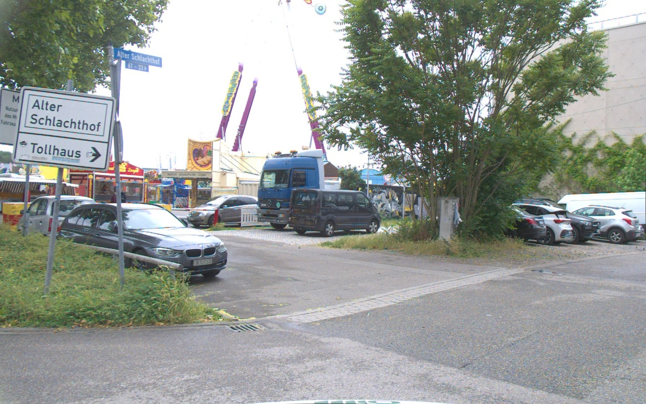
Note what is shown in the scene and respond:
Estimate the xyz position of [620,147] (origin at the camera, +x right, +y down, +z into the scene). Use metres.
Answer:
(21.22, -3.56, 39.44)

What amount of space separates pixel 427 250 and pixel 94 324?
10603 millimetres

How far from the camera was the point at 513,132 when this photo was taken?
50.0ft

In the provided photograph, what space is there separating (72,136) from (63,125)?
0.19 metres

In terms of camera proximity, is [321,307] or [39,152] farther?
[321,307]

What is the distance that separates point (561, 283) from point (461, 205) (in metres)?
7.09

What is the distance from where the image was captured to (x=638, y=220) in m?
25.4

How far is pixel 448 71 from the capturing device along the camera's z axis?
1765cm

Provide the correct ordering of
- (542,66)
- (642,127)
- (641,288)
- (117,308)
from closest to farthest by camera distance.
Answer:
1. (117,308)
2. (641,288)
3. (542,66)
4. (642,127)

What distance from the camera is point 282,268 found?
500 inches

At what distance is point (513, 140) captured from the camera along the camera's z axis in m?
15.3

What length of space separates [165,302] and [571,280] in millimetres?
8039

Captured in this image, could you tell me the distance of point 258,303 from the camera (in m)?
8.69

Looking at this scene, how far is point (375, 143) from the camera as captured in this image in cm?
1766

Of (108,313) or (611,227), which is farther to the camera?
(611,227)

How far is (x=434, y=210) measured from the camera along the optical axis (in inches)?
674

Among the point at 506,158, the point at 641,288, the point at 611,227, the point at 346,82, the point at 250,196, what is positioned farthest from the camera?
the point at 250,196

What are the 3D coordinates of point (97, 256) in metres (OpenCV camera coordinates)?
(-4.07, 0.97, 9.56)

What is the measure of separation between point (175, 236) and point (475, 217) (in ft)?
33.1

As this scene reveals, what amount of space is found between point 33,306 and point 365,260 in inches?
353

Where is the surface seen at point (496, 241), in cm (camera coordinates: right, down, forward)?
(563, 135, 1814)

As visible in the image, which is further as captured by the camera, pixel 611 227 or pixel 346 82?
pixel 611 227

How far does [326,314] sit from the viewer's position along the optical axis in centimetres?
794
